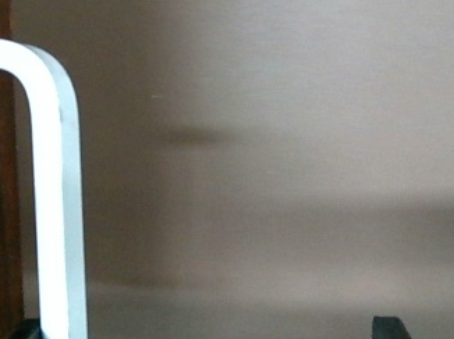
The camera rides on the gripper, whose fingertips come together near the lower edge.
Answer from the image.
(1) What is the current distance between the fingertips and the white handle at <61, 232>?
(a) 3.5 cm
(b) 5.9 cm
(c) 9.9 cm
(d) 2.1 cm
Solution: (b)
